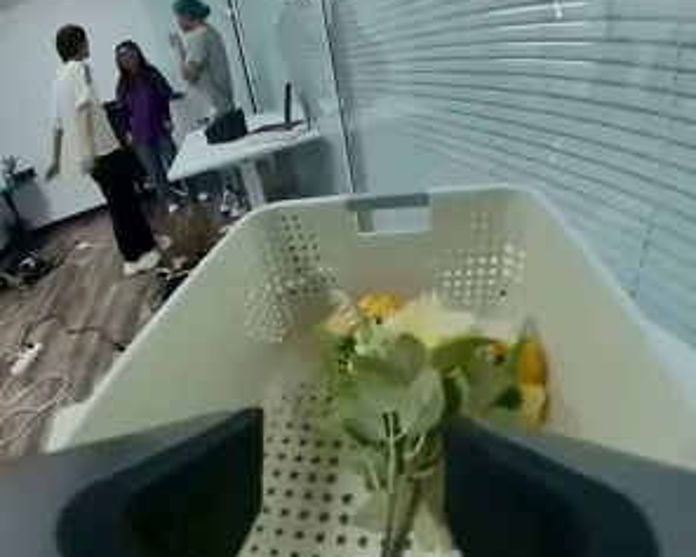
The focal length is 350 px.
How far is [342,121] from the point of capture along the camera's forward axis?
104.2 centimetres

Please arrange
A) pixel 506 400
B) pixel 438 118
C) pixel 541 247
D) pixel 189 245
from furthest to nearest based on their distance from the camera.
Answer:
1. pixel 189 245
2. pixel 438 118
3. pixel 541 247
4. pixel 506 400

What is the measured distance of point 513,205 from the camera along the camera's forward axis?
0.873ft

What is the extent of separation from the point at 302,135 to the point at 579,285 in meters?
1.336

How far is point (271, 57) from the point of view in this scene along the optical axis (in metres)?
1.748

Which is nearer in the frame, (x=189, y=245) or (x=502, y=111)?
(x=502, y=111)

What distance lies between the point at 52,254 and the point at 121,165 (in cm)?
165.6

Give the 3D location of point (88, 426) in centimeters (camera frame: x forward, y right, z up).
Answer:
(14.1, -12.0, -7.1)

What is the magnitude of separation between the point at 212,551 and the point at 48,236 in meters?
4.622

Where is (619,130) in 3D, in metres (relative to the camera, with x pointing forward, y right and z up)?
(0.286, 0.275, 0.146)

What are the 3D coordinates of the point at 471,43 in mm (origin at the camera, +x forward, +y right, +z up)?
(430, 177, 336)

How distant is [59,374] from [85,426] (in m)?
1.936

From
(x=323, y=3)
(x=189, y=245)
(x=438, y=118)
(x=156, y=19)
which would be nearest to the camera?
(x=438, y=118)

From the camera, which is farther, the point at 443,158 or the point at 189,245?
the point at 189,245

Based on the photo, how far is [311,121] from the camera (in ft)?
4.668

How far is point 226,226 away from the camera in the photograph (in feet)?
8.351

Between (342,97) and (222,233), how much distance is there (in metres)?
1.728

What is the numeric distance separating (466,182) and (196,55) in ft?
7.368

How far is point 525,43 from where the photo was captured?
34.6 cm

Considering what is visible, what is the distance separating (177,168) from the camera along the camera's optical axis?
4.405 ft

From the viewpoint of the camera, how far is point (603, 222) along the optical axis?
0.348 metres

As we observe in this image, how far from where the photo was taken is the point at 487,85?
0.438 metres
